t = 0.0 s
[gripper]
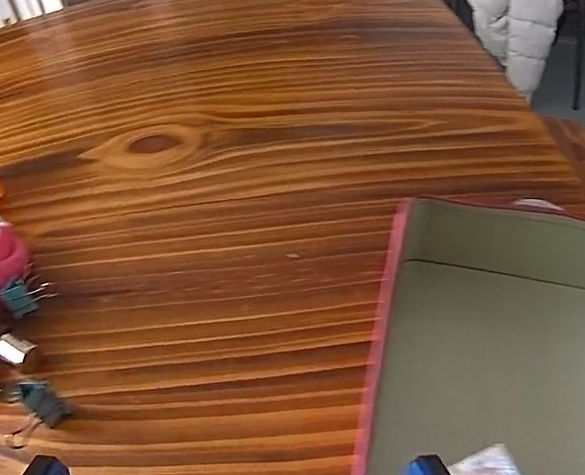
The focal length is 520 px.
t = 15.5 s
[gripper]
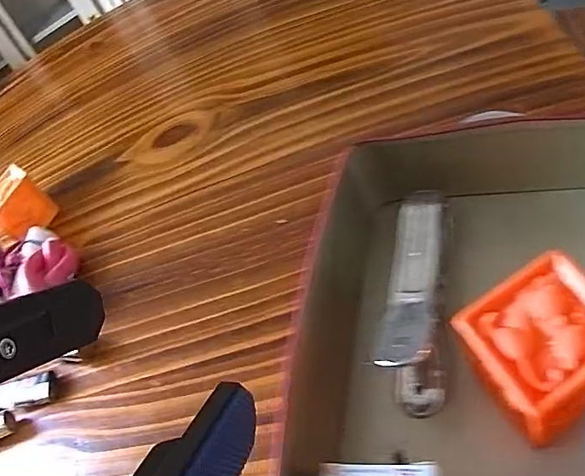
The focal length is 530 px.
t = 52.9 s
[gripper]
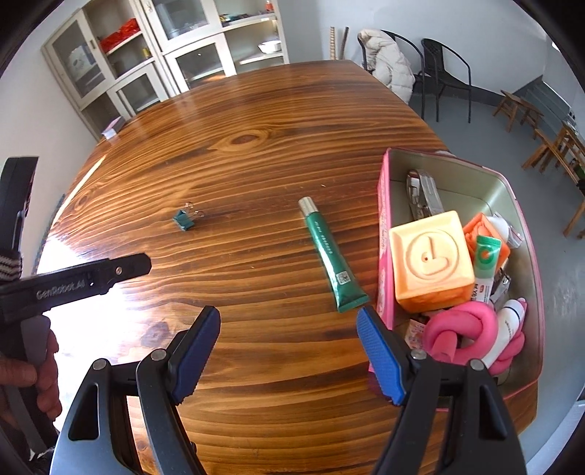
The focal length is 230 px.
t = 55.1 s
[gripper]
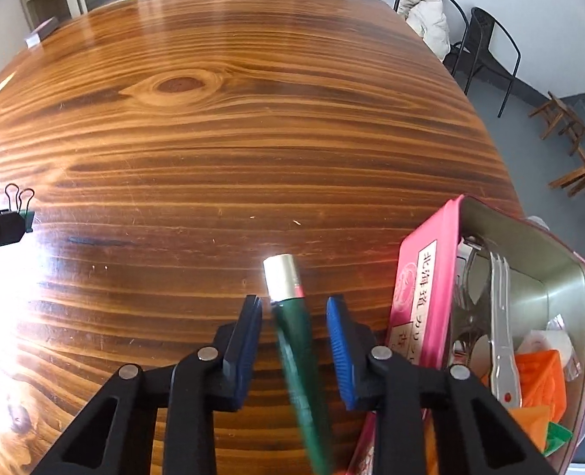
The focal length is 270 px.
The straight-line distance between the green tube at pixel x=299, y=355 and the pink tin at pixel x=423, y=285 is 2.6 inches.
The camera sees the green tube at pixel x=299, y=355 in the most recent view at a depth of 4.2 inches.
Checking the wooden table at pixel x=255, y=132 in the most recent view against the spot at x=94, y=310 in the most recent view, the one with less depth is the spot at x=94, y=310 in the most recent view.
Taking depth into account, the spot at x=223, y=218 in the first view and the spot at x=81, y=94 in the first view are 10.5 inches apart.
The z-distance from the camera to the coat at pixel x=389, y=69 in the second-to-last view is 43.1 inches.
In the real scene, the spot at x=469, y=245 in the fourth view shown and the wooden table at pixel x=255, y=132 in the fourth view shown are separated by 6.5 inches, point to point.
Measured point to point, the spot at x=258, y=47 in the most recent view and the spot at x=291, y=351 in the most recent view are 11.5 inches apart.
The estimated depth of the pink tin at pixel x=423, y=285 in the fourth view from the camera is 4.5 inches.
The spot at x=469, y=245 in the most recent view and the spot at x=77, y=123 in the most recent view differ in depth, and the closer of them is the spot at x=469, y=245 in the most recent view.
